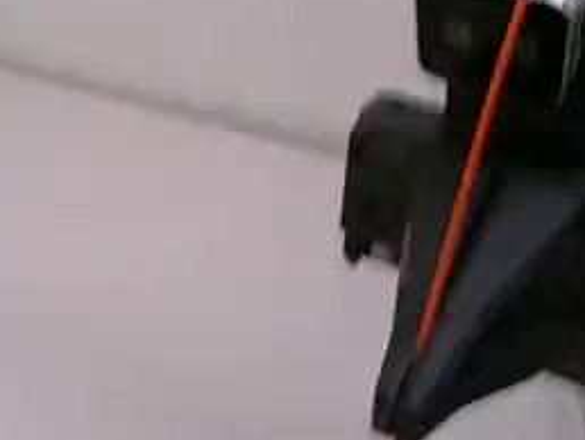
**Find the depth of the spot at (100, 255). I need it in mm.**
790 mm

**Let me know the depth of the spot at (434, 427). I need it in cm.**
22.3 cm

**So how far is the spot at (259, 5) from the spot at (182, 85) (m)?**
0.136 m

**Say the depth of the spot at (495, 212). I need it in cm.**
24.1 cm

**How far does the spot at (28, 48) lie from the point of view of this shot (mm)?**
1005 mm

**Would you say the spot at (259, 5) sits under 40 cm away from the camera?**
no

